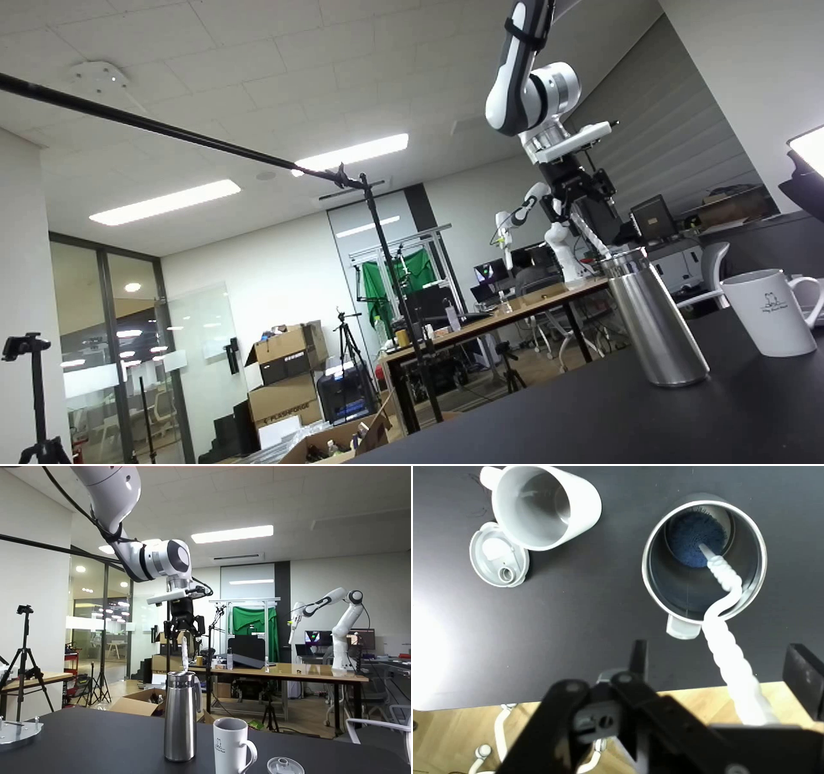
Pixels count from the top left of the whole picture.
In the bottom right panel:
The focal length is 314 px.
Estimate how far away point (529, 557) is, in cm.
46.5
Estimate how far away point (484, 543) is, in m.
0.448
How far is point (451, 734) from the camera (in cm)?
166.8
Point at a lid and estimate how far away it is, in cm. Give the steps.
Pixel: (497, 562)
Opposite edges: (472, 537), (523, 581)
Span in the image = sqrt((523 - 472)**2 + (581 - 537)**2) = 67 px
Physical span ~ 9.2 cm
Depth = focal length * physical span / span in the image = 314 * 9.2 / 67 = 43.1 cm
